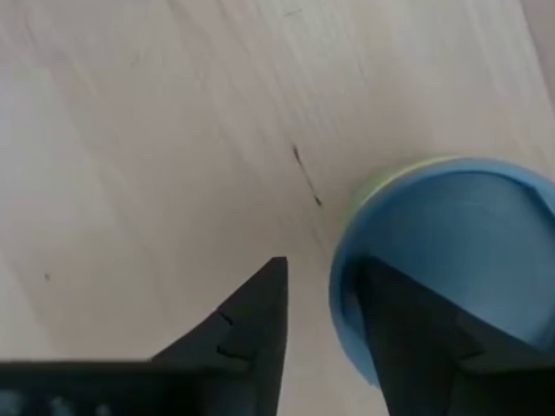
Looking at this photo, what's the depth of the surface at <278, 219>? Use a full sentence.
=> In camera coordinates, the surface at <278, 219> has a depth of 0.129 meters.
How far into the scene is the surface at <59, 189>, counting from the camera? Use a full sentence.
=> Along the camera's viewing axis, the surface at <59, 189> is 0.140 meters out.
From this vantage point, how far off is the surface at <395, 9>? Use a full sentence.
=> Measured from the camera, the surface at <395, 9> is 0.112 meters away.
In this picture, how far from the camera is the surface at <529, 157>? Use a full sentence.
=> From the lens, the surface at <529, 157> is about 0.113 meters away.
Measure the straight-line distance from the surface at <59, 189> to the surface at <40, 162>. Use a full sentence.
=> A straight line from the surface at <59, 189> to the surface at <40, 162> would be 0.011 meters long.
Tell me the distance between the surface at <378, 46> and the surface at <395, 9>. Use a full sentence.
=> The vector from the surface at <378, 46> to the surface at <395, 9> has a length of 0.011 meters.
